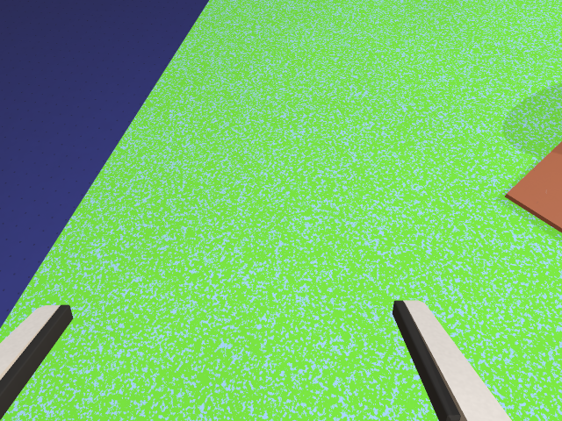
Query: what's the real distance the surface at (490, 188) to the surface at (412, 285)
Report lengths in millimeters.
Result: 62 mm
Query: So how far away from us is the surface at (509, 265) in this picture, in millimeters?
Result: 153 mm
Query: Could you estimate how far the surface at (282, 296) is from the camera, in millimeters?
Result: 154 mm
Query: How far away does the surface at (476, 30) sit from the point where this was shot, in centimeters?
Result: 24.4 cm
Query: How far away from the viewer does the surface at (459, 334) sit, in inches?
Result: 5.5 in
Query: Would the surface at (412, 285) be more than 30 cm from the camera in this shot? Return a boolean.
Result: false
